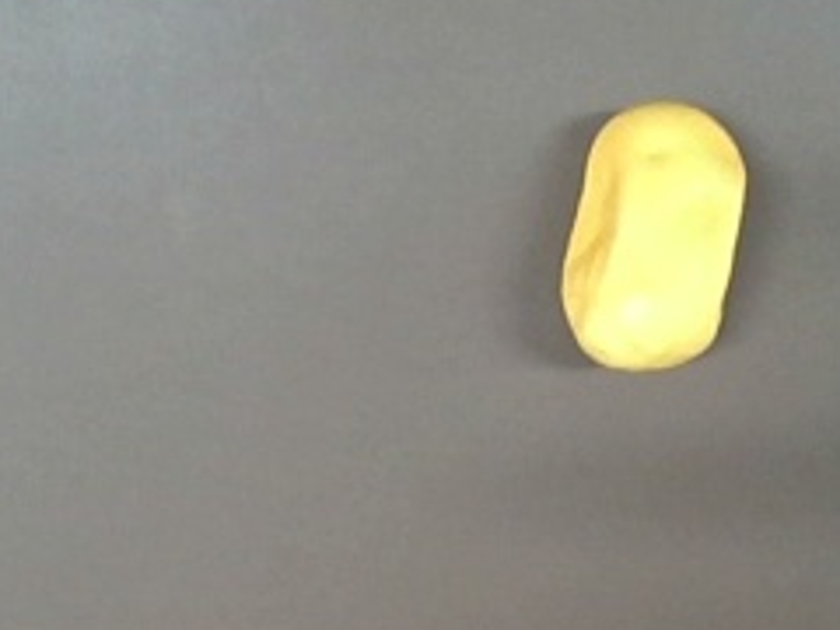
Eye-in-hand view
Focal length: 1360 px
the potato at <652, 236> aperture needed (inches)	2.2
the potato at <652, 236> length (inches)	3.6
